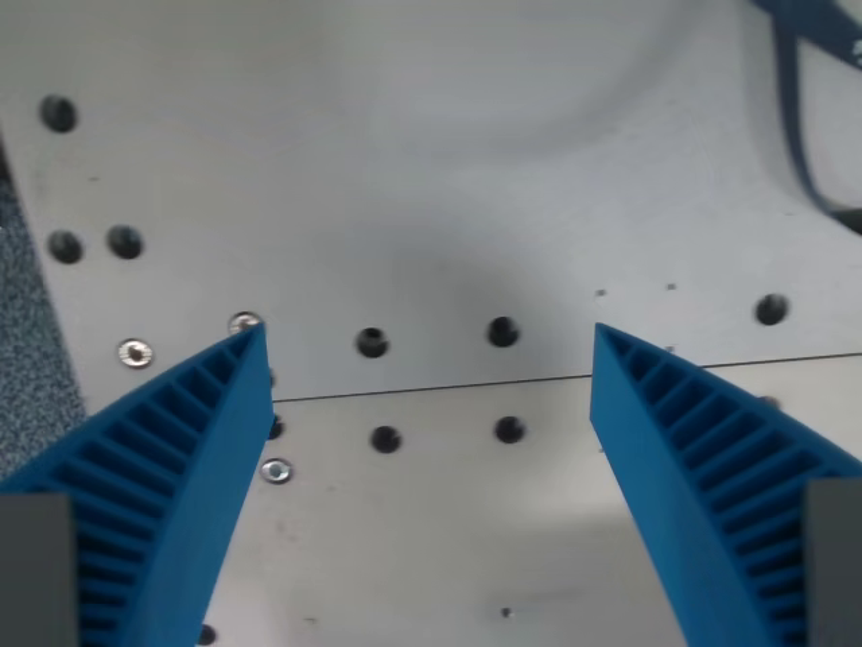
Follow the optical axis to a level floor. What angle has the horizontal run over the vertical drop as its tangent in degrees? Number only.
24
